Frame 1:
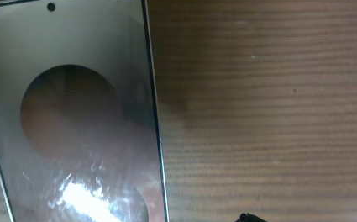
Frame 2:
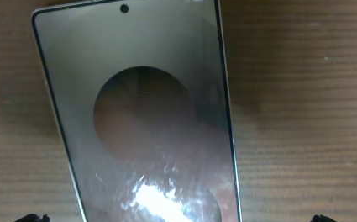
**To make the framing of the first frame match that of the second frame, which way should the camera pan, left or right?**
left

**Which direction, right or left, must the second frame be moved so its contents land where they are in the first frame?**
left

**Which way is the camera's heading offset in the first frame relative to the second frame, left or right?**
right

